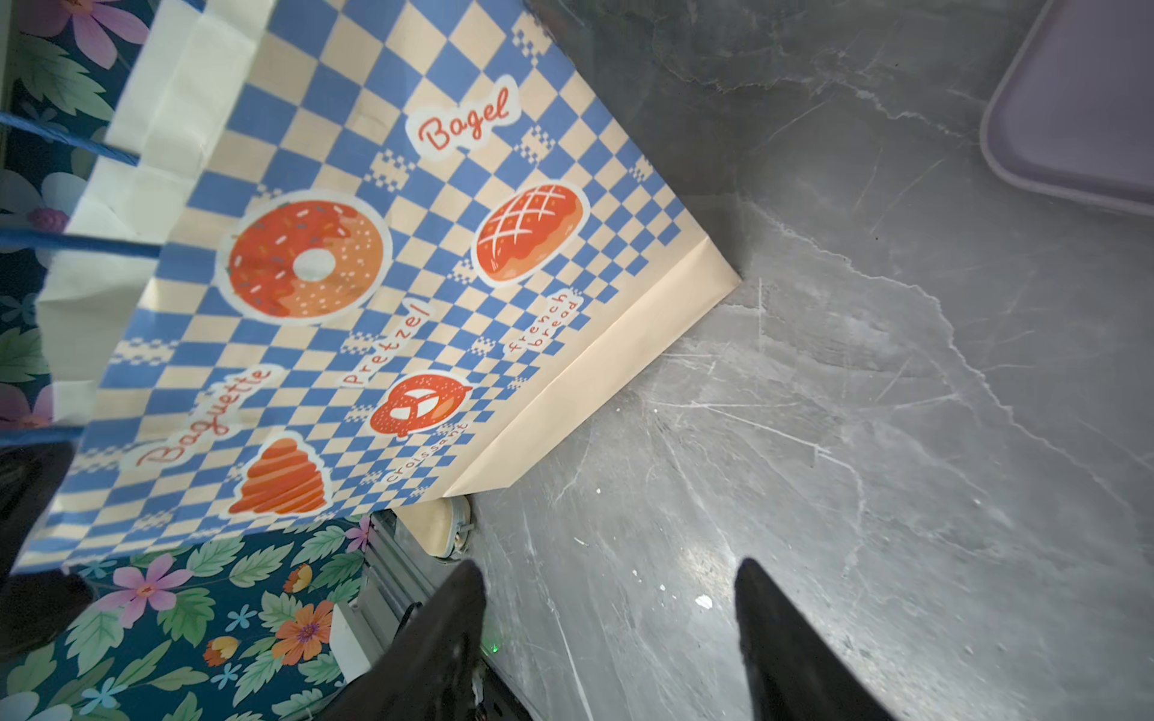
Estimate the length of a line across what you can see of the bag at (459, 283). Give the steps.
Physical size ~ 28.1 cm
Edge pixels: (147, 283), (735, 283)
Size in the image = 735 - 147 = 588 px
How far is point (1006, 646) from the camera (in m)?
0.200
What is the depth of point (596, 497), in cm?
37.2
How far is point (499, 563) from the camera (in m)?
0.452
